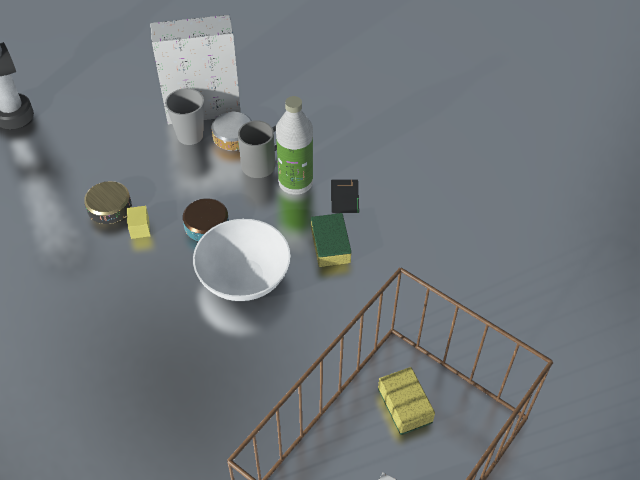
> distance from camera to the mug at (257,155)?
Maybe 1.63 m.
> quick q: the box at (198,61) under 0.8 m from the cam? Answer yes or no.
No
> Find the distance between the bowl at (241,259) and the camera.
I'd say 1.55 m.
